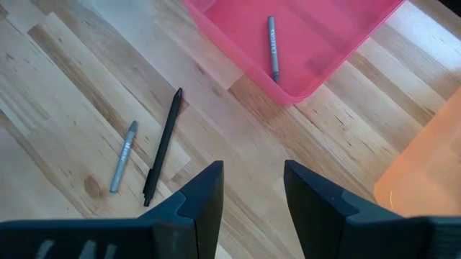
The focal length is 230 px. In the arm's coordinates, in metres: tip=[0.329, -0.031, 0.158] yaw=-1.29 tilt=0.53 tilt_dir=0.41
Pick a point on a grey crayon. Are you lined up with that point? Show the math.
Grey crayon: at (133, 128)
Going straight down, the gripper lands at: (255, 170)
Offset right in the image ≈ -0.149 m
Offset up in the image ≈ 0.050 m
Image right, in the arm's axes = (cos(yaw), sin(yaw)) = (cos(-1.29), sin(-1.29)) = (0.277, -0.961)
Image up, in the arm's axes = (-sin(yaw), cos(yaw)) = (0.961, 0.277)
Move = offset right × image right + offset up × image up = -0.149 × (0.277, -0.961) + 0.050 × (0.961, 0.277) = (0.007, 0.157) m
Goal = tip + move = (0.329, -0.031) + (0.007, 0.157) = (0.336, 0.126) m
Length of the move = √(0.007² + 0.157²) = 0.157 m
Lined up (within 0.02 m)? 0.157 ≥ 0.02, so no
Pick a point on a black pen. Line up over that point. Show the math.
Black pen: at (154, 172)
Going straight down, the gripper lands at: (255, 170)
Offset right in the image ≈ -0.120 m
Offset up in the image ≈ -0.003 m
Image right, in the arm's axes = (cos(yaw), sin(yaw)) = (cos(-1.29), sin(-1.29)) = (0.277, -0.961)
Image up, in the arm's axes = (-sin(yaw), cos(yaw)) = (0.961, 0.277)
Move = offset right × image right + offset up × image up = -0.120 × (0.277, -0.961) + (-0.003) × (0.961, 0.277) = (-0.036, 0.114) m
Goal = tip + move = (0.329, -0.031) + (-0.036, 0.114) = (0.293, 0.083) m
Length of the move = √((-0.036)² + 0.114²) = 0.120 m
Lined up before the move (within 0.02 m)? 0.120 ≥ 0.02, so no
